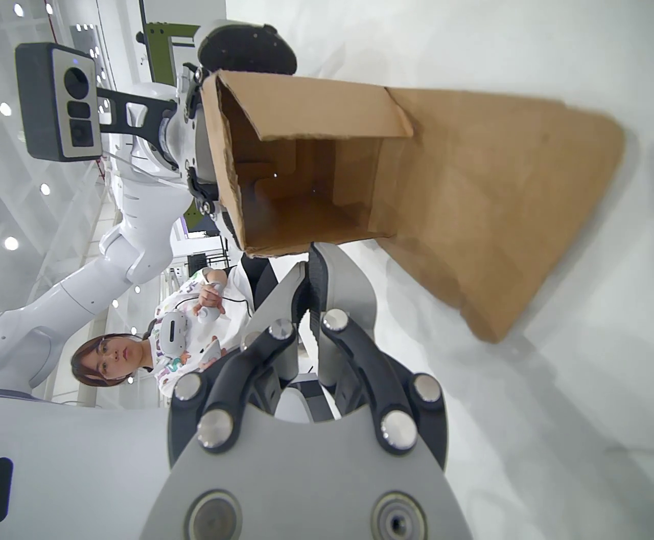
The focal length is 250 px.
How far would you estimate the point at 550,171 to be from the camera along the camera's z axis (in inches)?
2.54

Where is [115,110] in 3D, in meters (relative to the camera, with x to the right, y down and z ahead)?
(-0.174, -0.118, 0.188)

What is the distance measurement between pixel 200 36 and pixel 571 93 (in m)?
0.164

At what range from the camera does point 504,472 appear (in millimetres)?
91

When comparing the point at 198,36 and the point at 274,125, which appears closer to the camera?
the point at 274,125

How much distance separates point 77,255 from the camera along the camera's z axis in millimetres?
3991

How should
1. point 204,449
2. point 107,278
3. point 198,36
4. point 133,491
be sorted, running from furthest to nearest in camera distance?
1. point 107,278
2. point 133,491
3. point 198,36
4. point 204,449

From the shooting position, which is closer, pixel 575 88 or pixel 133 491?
pixel 575 88

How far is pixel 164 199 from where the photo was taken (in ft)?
1.103

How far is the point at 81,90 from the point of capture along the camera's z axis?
0.139m

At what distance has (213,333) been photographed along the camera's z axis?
81.9 cm

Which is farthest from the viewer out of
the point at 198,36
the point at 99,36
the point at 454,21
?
the point at 99,36

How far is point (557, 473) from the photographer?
7.1 cm

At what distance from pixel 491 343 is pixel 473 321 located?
0.41 inches

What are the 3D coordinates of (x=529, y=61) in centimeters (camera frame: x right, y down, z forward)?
(5.8, -5.4, 6.3)

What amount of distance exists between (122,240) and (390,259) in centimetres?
49.3

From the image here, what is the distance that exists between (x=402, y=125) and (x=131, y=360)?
1.044 metres

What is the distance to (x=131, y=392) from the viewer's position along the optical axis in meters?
3.537

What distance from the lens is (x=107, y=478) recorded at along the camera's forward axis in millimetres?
278

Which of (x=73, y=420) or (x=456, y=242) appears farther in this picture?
(x=73, y=420)

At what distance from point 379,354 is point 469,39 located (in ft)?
0.353

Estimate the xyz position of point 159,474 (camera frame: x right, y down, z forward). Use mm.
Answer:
(-241, 323, 315)

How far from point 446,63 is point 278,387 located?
13.0cm
